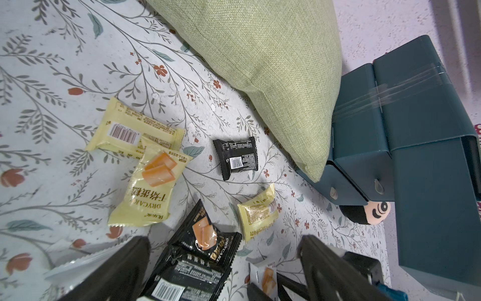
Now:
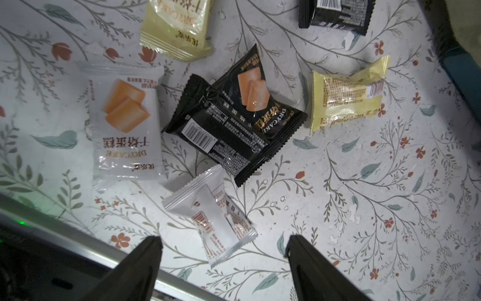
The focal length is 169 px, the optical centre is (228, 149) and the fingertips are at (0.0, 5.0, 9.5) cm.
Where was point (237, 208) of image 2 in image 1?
out of view
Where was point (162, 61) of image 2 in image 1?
[128, 232]
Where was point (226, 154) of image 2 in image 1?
[193, 296]
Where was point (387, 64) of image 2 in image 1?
[274, 187]
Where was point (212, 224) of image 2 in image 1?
out of view
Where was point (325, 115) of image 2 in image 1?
[251, 230]
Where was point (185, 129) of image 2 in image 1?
[156, 289]
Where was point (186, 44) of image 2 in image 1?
[152, 219]
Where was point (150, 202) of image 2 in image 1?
out of view
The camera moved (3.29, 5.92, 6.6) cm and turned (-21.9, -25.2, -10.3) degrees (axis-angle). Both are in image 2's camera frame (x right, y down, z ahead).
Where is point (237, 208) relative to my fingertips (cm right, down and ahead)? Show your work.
Match in image 1: out of view, so can't triangulate
Depth ~ 16.6 cm
Right of the camera ~ 0.8 cm
Down from the camera ~ 5.4 cm
From the fingertips = (right, down, depth) - fingertips = (0.8, 5.4, 16.6) - (0.0, 5.0, 9.5) = (0.8, 0.4, 7.1) cm
Between the fingers? no
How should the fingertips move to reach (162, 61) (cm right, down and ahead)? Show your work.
Match in image 1: (128, 232)
Lens distortion: small, but non-square pixels can throw off triangulation
Depth ~ 13.6 cm
Right of the camera ~ -5.3 cm
Down from the camera ~ -6.6 cm
From the fingertips = (right, down, depth) - fingertips = (-5.3, -6.6, 13.6) - (0.0, 5.0, 9.5) = (-5.3, -11.6, 4.1) cm
Between the fingers? no
